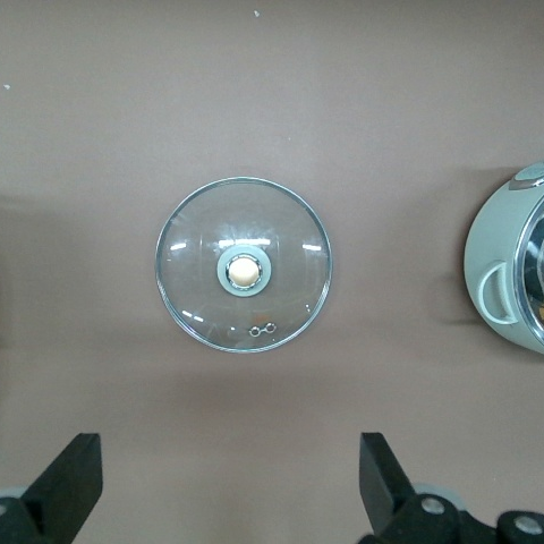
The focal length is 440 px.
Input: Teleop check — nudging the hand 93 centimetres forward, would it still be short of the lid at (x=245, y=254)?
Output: No
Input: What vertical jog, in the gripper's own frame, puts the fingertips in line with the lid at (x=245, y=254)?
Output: 5.6 centimetres up
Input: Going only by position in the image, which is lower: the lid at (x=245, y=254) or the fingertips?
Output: The fingertips
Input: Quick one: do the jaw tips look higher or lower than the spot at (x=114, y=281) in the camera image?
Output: Lower
